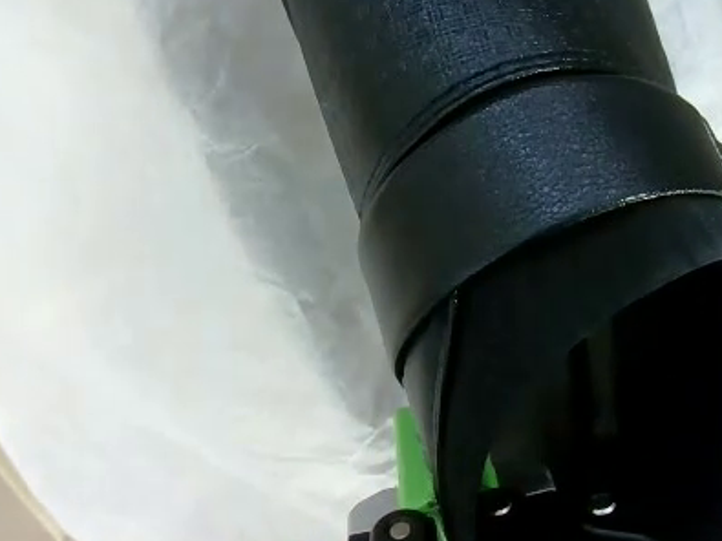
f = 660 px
| 3D distance between the shoe at x=479, y=46 and the surface at x=490, y=357 | 4.7 centimetres |
| sensor-to-shoe at x=479, y=46 distance | 9.7 centimetres |
| 3D distance between the surface at x=591, y=271 and the surface at x=423, y=52 | 4.4 centimetres |
| the surface at x=671, y=154 camera range | 9.1 centimetres |
